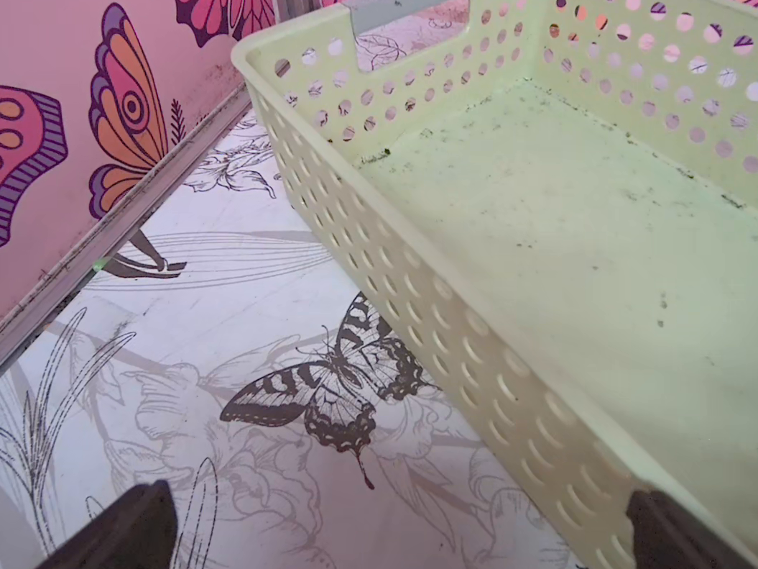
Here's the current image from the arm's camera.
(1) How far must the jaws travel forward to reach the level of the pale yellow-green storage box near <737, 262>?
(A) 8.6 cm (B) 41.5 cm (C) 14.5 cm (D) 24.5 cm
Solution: C
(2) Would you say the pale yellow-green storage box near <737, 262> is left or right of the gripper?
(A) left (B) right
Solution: B
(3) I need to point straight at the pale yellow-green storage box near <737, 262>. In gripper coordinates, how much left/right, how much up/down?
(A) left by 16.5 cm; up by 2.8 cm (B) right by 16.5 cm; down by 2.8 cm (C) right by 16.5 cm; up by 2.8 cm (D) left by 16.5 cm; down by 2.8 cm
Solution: B
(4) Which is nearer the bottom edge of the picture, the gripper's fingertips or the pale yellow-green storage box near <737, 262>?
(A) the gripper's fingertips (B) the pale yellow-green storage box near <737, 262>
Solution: A
